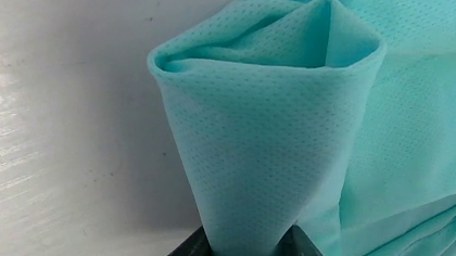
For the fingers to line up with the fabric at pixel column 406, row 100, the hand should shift 53mm right.
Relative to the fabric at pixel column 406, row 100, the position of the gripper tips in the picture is lower.
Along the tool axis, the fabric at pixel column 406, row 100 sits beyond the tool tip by 34mm.
